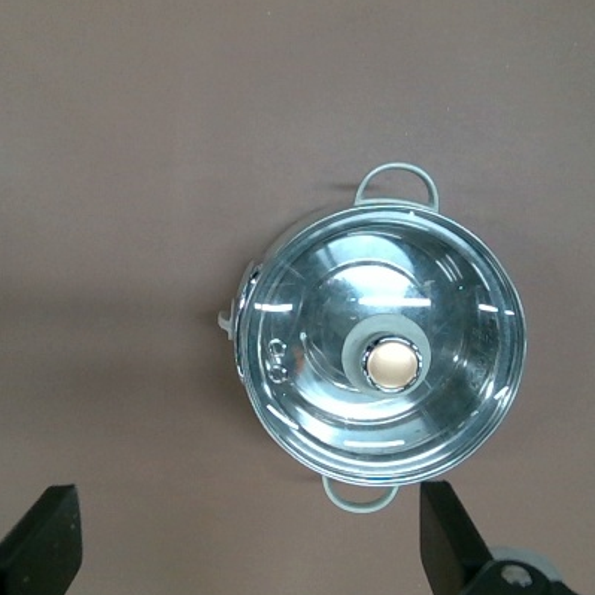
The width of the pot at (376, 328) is 10 inches.
